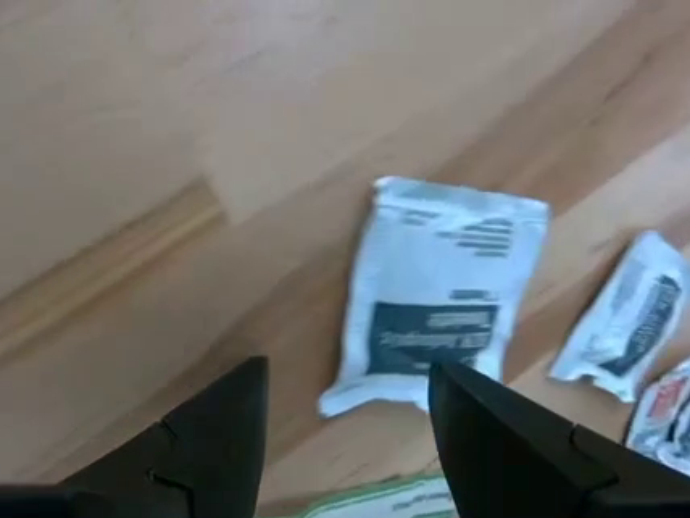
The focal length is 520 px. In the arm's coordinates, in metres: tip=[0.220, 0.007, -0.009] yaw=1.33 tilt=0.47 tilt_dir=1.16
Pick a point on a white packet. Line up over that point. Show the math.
White packet: pixel (436, 294)
Going straight down, the gripper lands at: (348, 386)
Gap right in the image ≈ 0.019 m
Gap up in the image ≈ 0.018 m
Image right, in the arm's axes = (cos(yaw), sin(yaw)) = (cos(1.33), sin(1.33)) = (0.238, 0.971)
Image up, in the arm's axes = (-sin(yaw), cos(yaw)) = (-0.971, 0.238)
Move = gap right · image right + gap up · image up = 0.019 · (0.238, 0.971) + 0.018 · (-0.971, 0.238) = (-0.013, 0.023) m
New position = tip + move = (0.220, 0.007) + (-0.013, 0.023) = (0.207, 0.030) m
Length of the move = √((-0.013)² + 0.023²) = 0.026 m
Lined up before the move (within 0.02 m)? 0.026 ≥ 0.02, so no
